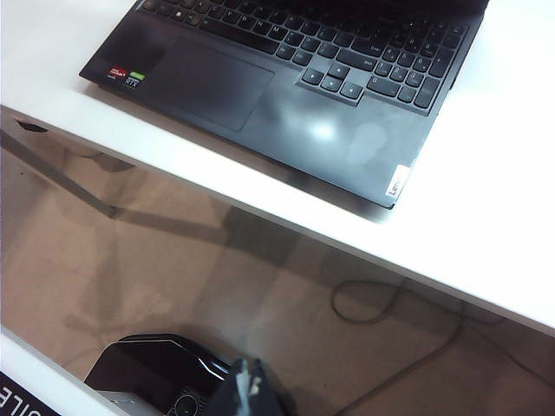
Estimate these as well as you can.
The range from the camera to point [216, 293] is 111.4 cm.
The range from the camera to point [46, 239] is 123.7 cm.
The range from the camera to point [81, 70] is 42.7 cm.
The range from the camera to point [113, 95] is 43.4 cm.
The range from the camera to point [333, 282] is 109.1 cm.
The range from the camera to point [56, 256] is 121.2 cm.
